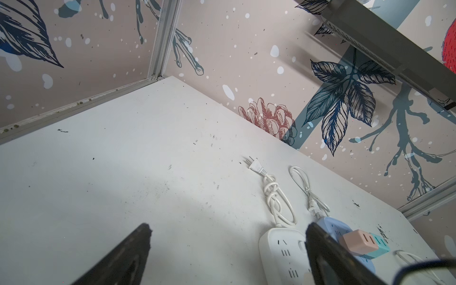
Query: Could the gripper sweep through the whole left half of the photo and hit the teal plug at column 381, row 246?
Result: No.
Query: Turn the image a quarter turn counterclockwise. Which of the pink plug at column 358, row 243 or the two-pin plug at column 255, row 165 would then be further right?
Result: The pink plug.
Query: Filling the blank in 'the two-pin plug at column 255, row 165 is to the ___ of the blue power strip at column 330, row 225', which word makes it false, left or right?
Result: Right.
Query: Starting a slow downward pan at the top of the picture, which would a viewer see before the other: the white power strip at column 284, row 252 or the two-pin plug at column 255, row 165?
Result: The two-pin plug.
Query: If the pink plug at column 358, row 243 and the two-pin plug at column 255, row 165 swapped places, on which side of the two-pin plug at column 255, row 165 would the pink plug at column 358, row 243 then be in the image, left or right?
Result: Left.
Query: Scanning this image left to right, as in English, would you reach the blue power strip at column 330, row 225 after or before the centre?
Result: After.
